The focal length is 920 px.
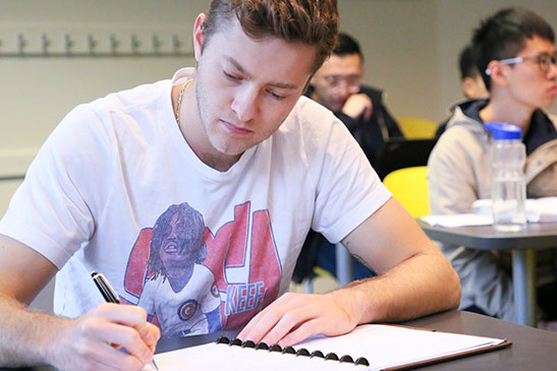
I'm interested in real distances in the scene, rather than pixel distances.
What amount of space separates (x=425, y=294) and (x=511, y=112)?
182cm

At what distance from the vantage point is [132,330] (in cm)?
107

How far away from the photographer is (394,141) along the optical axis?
13.2 feet

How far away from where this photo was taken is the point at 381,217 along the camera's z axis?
168cm

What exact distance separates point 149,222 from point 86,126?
19 centimetres

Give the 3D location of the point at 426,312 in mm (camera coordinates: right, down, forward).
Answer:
(237, 204, 1474)

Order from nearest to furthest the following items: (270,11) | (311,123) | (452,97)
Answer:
(270,11) < (311,123) < (452,97)

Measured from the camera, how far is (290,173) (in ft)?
5.56

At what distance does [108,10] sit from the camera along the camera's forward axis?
4994 mm

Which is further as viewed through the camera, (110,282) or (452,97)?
(452,97)

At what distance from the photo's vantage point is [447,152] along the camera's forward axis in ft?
9.70

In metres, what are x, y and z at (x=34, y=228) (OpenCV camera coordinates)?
(-0.38, 0.07, 1.42)

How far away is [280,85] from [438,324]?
448 millimetres

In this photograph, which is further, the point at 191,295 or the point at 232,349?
the point at 191,295

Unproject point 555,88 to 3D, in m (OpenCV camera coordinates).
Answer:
(0.97, -0.34, 3.22)

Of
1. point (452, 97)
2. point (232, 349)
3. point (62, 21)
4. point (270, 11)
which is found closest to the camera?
point (232, 349)

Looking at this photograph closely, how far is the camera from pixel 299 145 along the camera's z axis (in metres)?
1.72

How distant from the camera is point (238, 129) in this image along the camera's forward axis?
1491mm

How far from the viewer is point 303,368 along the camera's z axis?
108 centimetres

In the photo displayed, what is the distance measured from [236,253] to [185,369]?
0.50 metres

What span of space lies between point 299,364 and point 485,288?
1.83 m

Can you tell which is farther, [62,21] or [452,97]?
[452,97]

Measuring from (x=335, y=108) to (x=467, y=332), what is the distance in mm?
3348
